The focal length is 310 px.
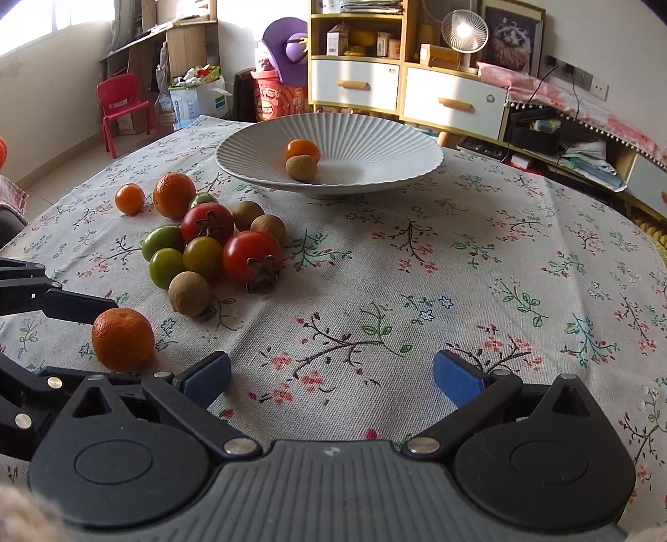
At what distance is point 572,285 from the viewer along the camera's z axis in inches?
7.01

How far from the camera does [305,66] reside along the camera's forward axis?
3.575 ft

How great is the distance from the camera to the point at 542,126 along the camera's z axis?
74.4cm

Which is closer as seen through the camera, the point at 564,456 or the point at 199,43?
the point at 564,456

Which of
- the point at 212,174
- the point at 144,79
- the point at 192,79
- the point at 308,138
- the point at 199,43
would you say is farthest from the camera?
the point at 144,79

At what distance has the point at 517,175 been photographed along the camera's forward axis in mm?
318

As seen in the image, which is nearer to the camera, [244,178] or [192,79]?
[244,178]

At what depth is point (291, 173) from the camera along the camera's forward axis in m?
0.26

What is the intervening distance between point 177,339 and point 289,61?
132.5 centimetres

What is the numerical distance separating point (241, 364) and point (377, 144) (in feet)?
0.87

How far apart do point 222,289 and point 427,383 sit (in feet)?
0.42

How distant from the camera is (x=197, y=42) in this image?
1.27 m

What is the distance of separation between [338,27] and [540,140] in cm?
84.8

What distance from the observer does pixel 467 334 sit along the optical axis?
0.508ft

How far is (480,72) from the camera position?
31.09 inches

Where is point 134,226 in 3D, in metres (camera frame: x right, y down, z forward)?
(-0.181, -0.053, 0.241)

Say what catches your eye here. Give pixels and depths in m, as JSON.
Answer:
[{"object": "white ribbed bowl", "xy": [396, 146], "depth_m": 0.295}, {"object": "loose mandarin", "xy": [122, 340], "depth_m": 0.125}, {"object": "floral cloth", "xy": [459, 271], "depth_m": 0.193}]

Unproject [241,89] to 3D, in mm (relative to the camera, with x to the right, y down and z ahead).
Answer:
(-406, -879, 1163)
